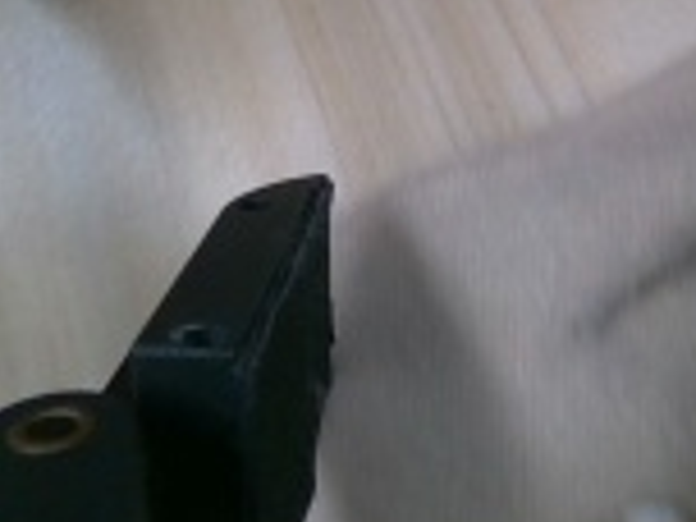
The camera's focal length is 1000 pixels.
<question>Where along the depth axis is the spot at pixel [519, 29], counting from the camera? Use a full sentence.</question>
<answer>From the viewpoint of this photo, the spot at pixel [519, 29] is 15.1 cm away.</answer>
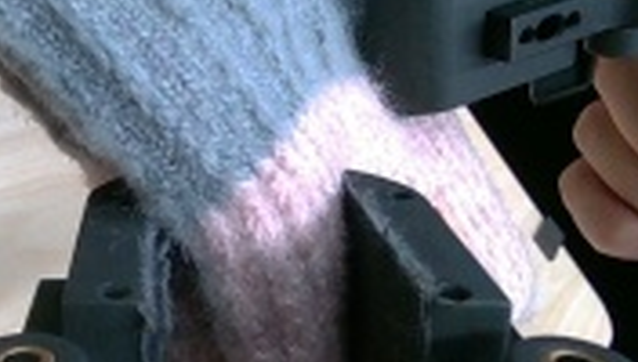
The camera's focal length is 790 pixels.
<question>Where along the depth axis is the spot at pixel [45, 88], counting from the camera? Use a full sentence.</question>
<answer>From the viewpoint of this photo, the spot at pixel [45, 88] is 8.4 cm away.</answer>
